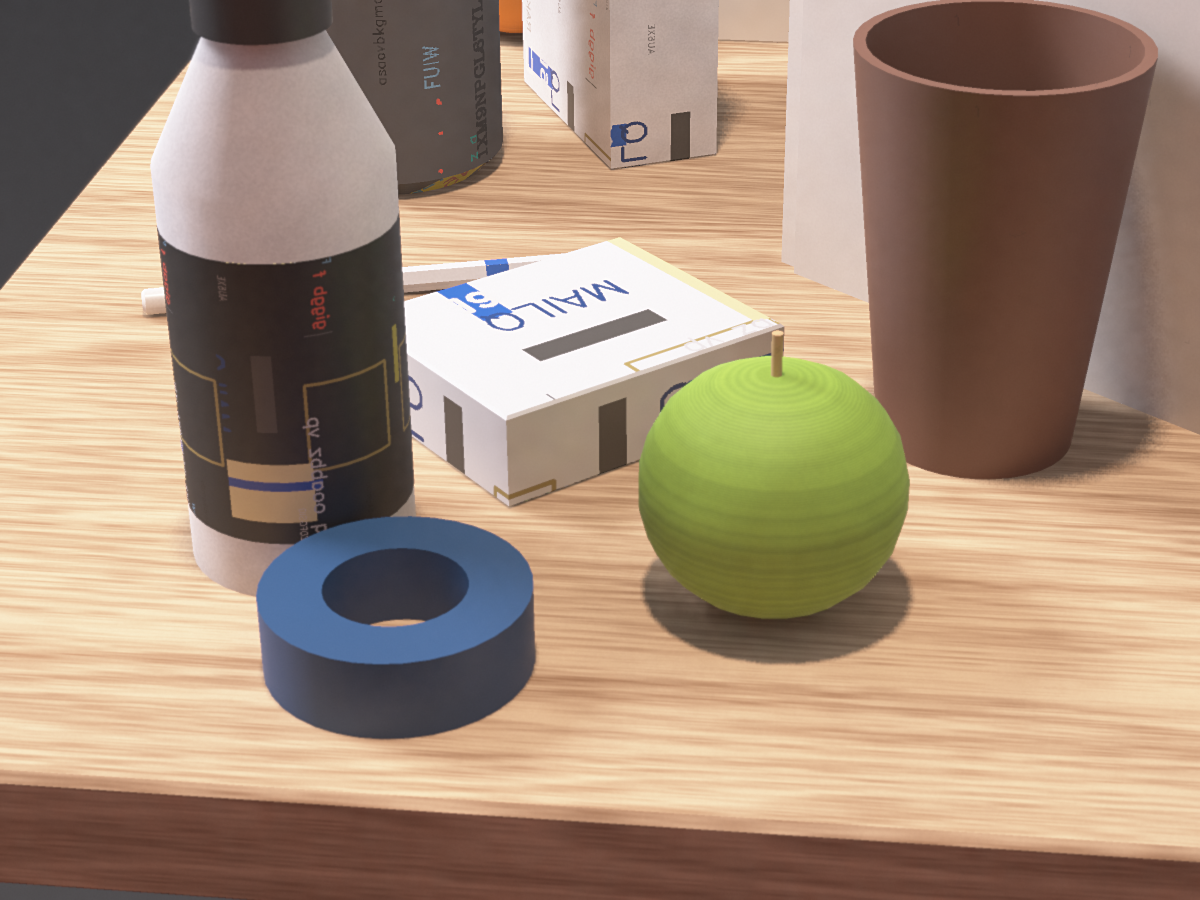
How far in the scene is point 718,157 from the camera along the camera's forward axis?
0.765m

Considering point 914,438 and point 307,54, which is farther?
point 914,438

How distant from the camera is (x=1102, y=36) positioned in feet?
1.835

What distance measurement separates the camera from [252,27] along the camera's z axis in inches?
18.52

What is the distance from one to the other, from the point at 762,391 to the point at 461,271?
198 mm

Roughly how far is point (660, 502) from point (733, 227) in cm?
23.3

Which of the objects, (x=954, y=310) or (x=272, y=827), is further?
(x=954, y=310)

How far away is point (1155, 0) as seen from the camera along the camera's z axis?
555mm

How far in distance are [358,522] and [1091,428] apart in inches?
7.88

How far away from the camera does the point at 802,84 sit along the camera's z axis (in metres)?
0.652

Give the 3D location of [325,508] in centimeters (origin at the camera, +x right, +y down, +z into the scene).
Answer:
(-6.2, 1.3, 51.4)

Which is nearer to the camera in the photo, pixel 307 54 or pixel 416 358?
pixel 307 54

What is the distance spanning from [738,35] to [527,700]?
17.40 inches

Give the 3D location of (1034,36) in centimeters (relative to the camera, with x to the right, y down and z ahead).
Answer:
(10.9, -10.4, 57.1)

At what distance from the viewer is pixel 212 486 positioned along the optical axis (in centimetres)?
51.6

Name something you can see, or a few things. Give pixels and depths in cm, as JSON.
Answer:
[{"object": "cup", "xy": [992, 218], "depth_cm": 52.9}, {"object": "box", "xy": [564, 363], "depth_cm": 57.2}]

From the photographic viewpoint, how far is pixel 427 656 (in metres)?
0.469

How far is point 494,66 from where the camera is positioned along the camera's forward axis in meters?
0.739
